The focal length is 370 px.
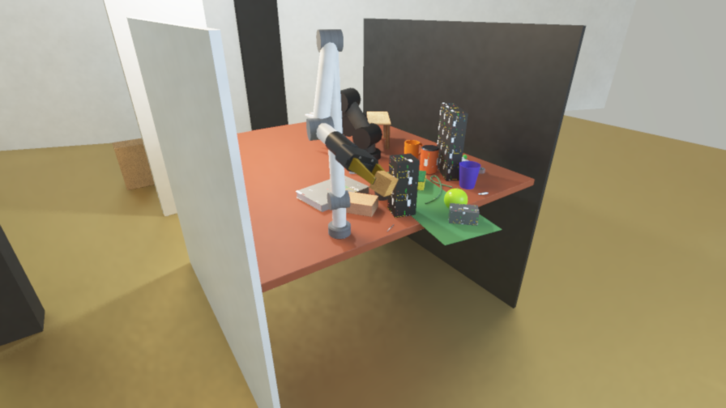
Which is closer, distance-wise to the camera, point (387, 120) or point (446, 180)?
point (446, 180)

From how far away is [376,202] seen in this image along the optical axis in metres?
1.296

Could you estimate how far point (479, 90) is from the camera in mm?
1735

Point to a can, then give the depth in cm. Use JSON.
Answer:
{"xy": [429, 159], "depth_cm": 155.1}

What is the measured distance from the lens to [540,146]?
1.557m

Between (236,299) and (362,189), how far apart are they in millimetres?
575

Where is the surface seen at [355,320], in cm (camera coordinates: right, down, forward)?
(-3.8, 57.4, 183.6)

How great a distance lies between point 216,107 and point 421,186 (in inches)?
34.07

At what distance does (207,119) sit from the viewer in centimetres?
85.9

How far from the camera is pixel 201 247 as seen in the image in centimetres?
159.6

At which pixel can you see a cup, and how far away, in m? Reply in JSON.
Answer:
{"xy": [468, 174], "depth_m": 1.420}

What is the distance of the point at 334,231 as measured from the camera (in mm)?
1129

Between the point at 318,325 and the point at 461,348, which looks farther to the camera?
the point at 318,325

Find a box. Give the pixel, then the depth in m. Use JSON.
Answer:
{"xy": [405, 184], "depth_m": 1.207}

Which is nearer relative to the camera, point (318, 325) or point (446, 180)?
point (446, 180)

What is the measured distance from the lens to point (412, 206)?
125.3 cm

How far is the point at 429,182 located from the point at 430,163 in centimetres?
9.7

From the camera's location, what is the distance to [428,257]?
7.577ft

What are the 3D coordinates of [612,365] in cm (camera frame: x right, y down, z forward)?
(107.3, 69.4, 160.8)

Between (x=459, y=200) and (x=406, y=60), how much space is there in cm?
114.2
